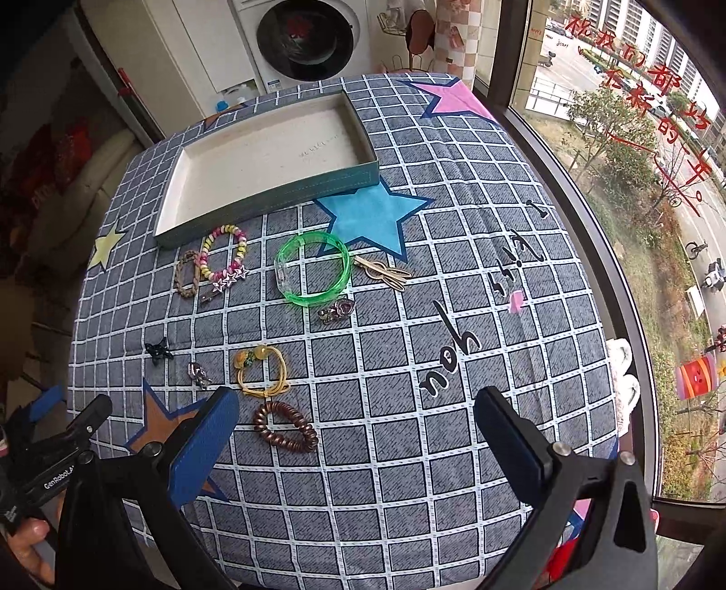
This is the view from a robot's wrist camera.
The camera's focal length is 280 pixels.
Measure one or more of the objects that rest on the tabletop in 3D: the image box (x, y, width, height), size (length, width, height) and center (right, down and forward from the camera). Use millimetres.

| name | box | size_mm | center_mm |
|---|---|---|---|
| brown braided bracelet | [252, 401, 66, 51] | [59, 38, 21] | [-63, 108, 206] |

